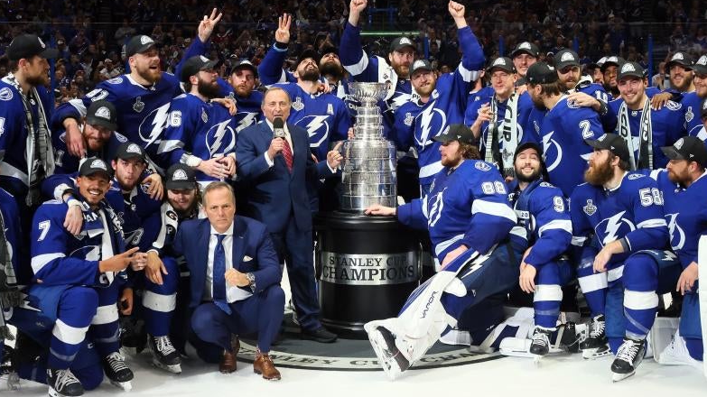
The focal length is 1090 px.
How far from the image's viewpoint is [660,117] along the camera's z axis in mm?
7070

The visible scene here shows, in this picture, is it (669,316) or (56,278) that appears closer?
(56,278)

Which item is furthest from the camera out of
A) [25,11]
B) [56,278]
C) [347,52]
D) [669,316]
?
[25,11]

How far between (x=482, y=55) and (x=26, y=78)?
3281mm

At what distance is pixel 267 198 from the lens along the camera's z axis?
6.84m

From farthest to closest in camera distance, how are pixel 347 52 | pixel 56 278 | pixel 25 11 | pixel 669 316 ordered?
1. pixel 25 11
2. pixel 347 52
3. pixel 669 316
4. pixel 56 278

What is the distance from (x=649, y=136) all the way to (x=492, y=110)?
1.10 metres

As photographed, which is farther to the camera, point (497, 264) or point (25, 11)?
point (25, 11)

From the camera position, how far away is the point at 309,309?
6957mm

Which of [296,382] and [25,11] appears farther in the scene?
[25,11]

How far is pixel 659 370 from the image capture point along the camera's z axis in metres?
6.09

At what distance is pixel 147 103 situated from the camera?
6.70 meters

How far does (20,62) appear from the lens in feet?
19.4

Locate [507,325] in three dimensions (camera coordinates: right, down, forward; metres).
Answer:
(0.95, 0.78, 6.69)

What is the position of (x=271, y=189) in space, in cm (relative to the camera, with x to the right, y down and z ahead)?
(-51, -6, 684)

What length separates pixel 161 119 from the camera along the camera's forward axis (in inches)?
266

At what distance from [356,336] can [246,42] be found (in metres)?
8.91

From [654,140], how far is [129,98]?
338cm

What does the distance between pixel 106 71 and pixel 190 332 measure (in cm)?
978

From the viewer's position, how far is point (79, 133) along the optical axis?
6162 millimetres

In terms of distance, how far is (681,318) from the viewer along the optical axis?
6.12m

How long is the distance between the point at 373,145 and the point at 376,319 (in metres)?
1.12

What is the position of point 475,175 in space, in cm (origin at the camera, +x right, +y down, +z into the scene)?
(73, -14, 645)
